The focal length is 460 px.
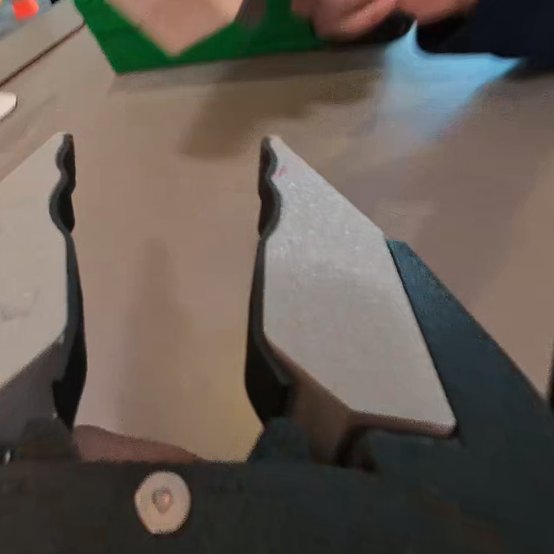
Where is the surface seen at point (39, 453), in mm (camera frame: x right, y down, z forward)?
(-30, 21, 57)

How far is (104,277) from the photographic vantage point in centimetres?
28.2

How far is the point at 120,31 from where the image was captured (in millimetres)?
407

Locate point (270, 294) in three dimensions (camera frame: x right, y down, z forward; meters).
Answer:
(-0.003, 0.002, 0.084)

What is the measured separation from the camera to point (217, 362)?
24.0 centimetres

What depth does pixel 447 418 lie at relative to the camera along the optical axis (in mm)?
74

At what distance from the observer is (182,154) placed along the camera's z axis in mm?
347

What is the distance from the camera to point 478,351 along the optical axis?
3.28 inches

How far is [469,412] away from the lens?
75 millimetres

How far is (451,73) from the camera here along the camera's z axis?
0.355 meters

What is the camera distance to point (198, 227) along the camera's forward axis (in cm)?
29.6
